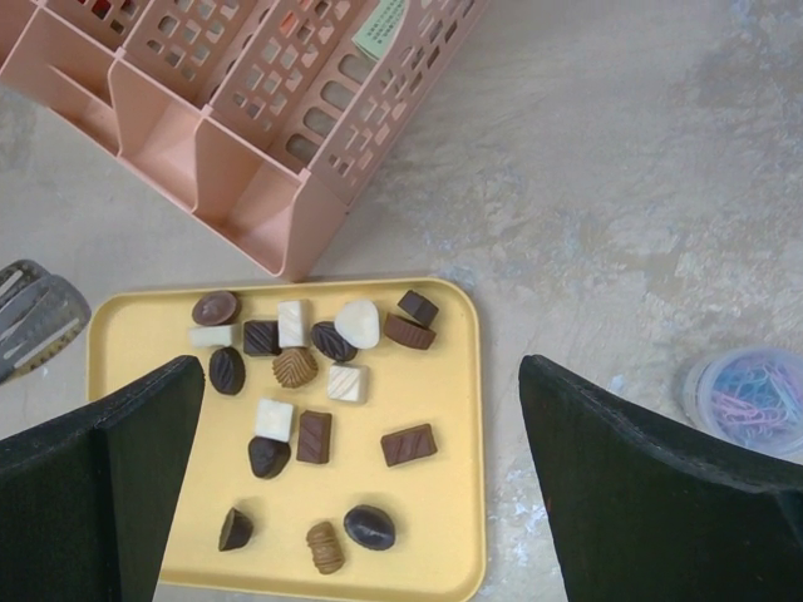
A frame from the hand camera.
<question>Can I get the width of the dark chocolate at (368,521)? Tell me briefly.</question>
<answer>Around 3.4 centimetres, I'd say.</answer>
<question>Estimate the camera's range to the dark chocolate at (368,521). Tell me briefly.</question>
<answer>Close to 36.2 centimetres.</answer>
